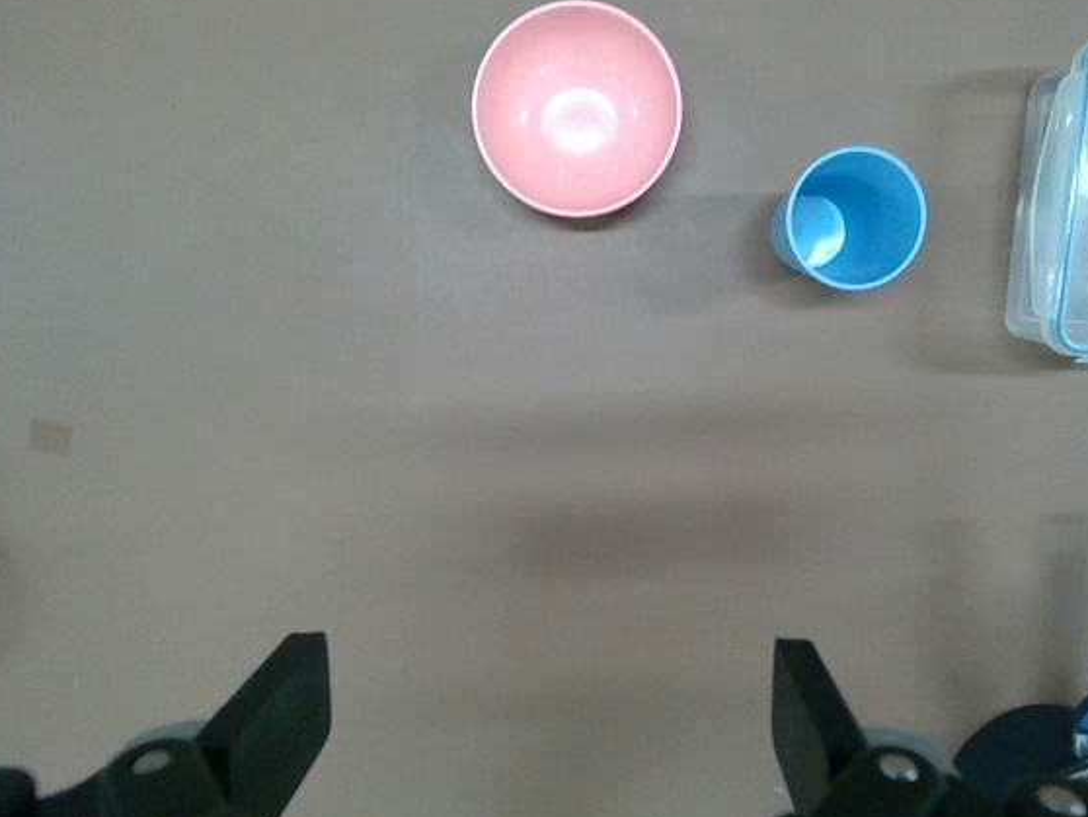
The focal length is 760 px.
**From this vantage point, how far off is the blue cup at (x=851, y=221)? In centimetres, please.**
approx. 53.4cm

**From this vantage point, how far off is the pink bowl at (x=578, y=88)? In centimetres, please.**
approx. 51.9cm

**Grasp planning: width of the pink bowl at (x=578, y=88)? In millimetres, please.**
approx. 136mm

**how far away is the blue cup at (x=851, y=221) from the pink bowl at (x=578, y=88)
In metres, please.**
approx. 0.213m

